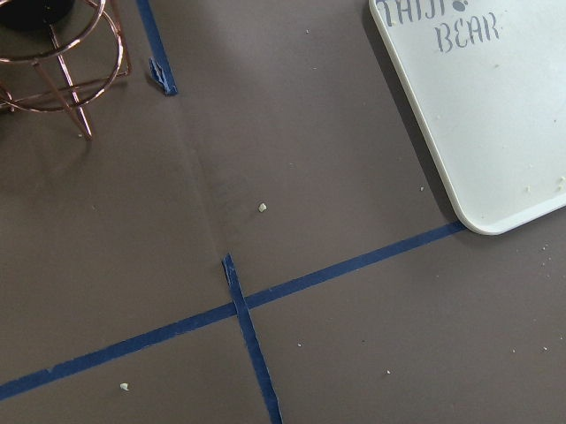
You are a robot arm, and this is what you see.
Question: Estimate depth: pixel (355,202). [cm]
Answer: About 35.3 centimeters

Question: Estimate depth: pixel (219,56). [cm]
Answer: About 34.9 centimeters

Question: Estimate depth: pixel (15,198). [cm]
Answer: About 29.1 centimeters

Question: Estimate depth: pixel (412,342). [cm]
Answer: About 34.2 centimeters

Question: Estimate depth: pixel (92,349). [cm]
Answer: About 28.5 centimeters

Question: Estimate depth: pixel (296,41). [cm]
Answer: About 37.0 centimeters

